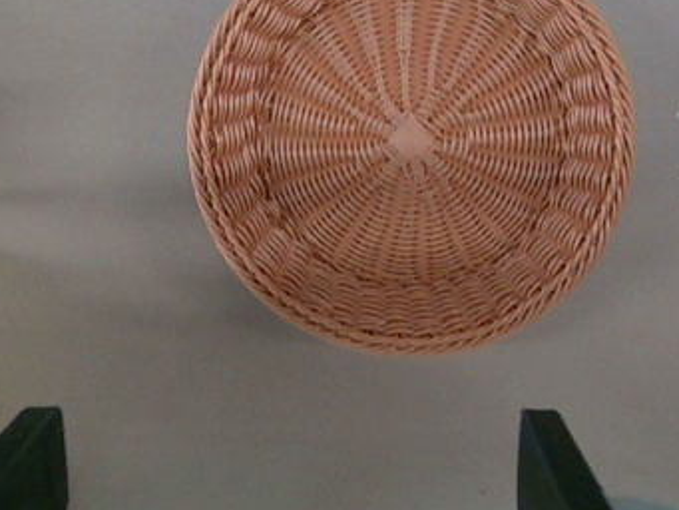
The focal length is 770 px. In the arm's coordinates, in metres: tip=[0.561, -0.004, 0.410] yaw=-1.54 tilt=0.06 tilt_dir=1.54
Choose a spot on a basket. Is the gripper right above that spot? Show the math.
Basket: pixel (411, 128)
Going straight down, the gripper lands at: (367, 156)
Gap right in the image ≈ 0.031 m
Gap up in the image ≈ 0.021 m
Image right, in the arm's axes = (cos(yaw), sin(yaw)) = (cos(-1.54), sin(-1.54)) = (0.031, -1.000)
Image up, in the arm's axes = (-sin(yaw), cos(yaw)) = (1.000, 0.031)
Move = gap right × image right + gap up × image up = 0.031 × (0.031, -1.000) + 0.021 × (1.000, 0.031) = (0.022, -0.030) m
New position = tip + move = (0.561, -0.004) + (0.022, -0.030) = (0.583, -0.034) m
Length of the move = √(0.022² + (-0.030)²) = 0.037 m
Lined up (within 0.02 m)? 0.037 ≥ 0.02, so no
